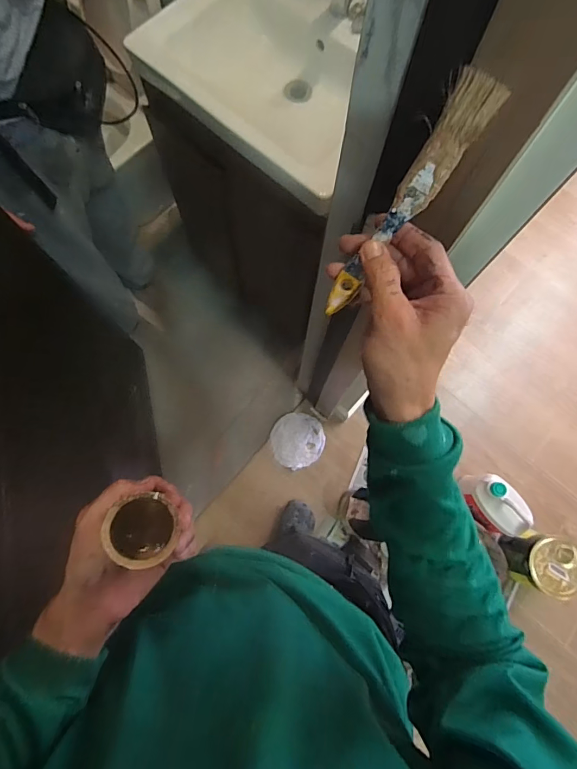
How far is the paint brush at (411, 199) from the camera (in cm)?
30.0
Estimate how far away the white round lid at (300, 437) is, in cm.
151.1
